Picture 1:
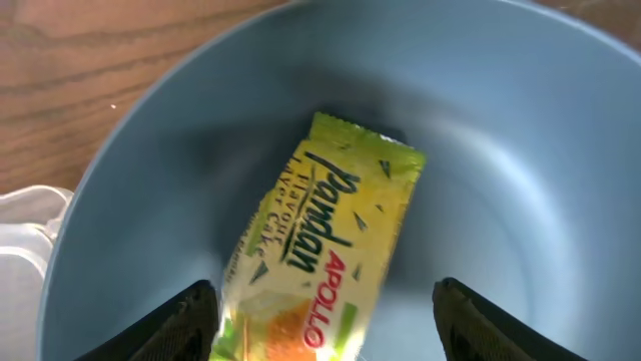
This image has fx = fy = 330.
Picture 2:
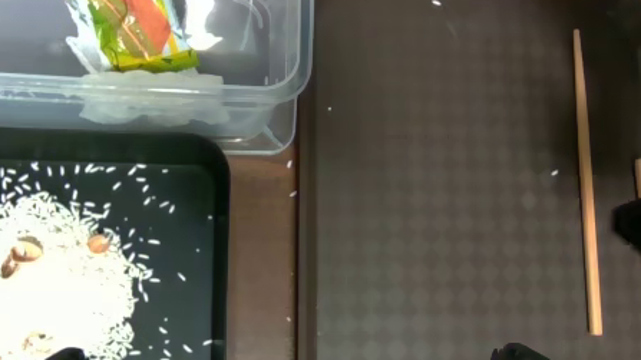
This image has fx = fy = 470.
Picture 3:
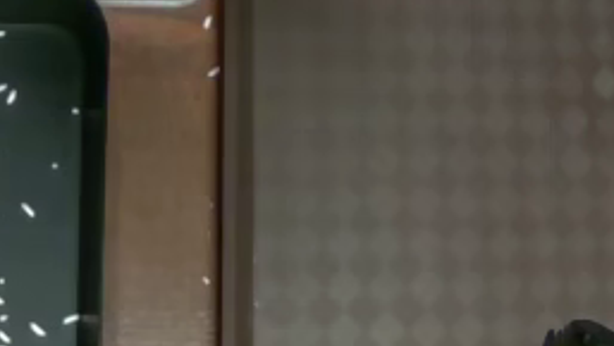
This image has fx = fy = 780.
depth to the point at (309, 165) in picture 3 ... 32.9 centimeters
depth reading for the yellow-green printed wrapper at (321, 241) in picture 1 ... 11.6 centimeters
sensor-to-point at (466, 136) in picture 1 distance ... 12.3 centimeters
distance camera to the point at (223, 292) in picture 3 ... 31.7 centimeters
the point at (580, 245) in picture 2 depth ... 35.8 centimeters
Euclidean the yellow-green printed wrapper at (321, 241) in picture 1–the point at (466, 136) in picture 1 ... 6.7 centimeters
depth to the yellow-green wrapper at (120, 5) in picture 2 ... 25.9 centimeters
